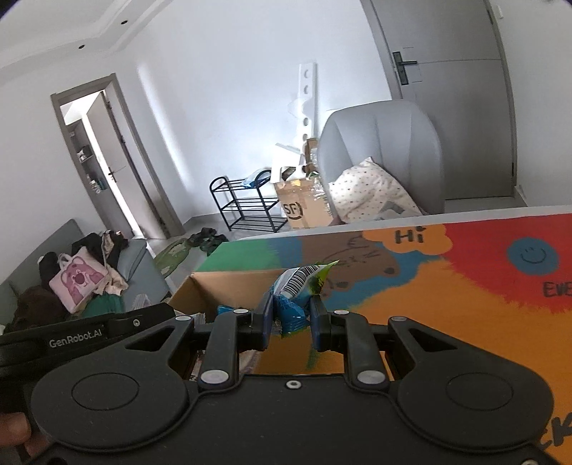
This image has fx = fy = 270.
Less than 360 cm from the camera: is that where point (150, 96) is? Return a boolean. True
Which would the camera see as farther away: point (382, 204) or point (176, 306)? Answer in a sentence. Point (382, 204) is further away.
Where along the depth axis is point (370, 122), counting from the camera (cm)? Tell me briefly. Around 92.3 cm.
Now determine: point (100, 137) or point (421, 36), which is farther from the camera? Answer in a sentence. I'd go with point (100, 137).
